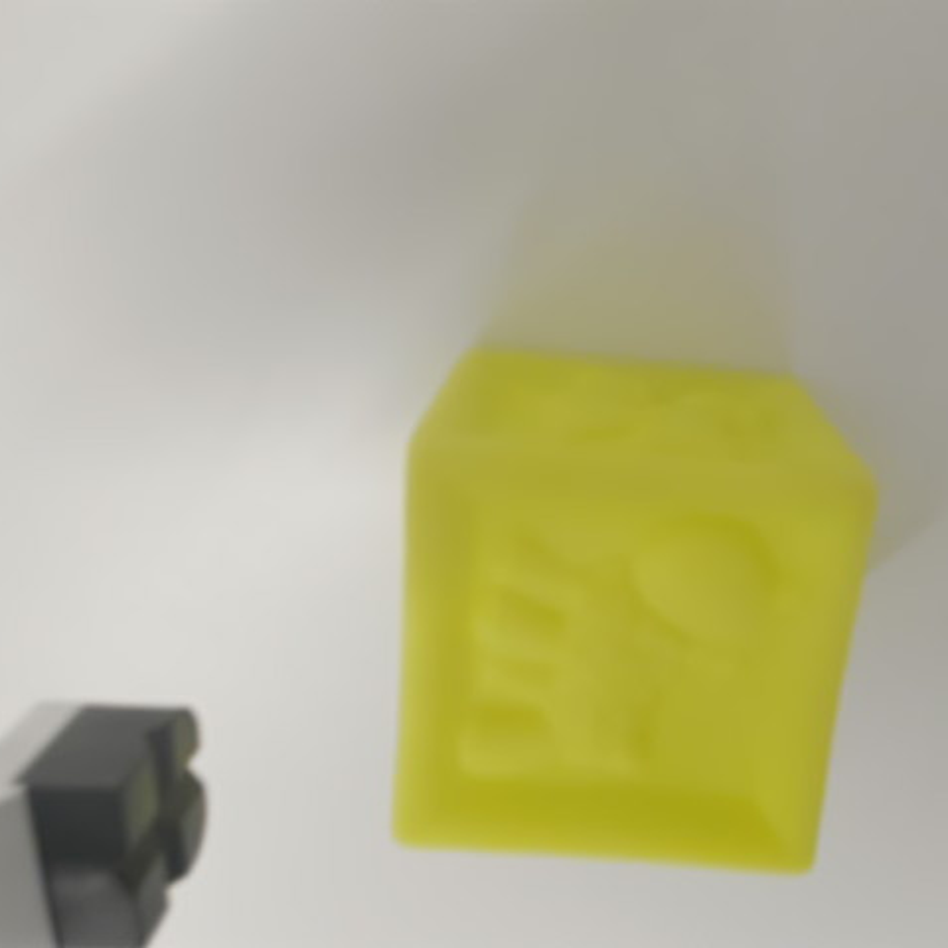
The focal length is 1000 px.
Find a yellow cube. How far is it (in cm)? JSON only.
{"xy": [636, 534], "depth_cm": 11.1}
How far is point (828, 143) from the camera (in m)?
0.15
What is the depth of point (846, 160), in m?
0.15
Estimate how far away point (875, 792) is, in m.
0.19
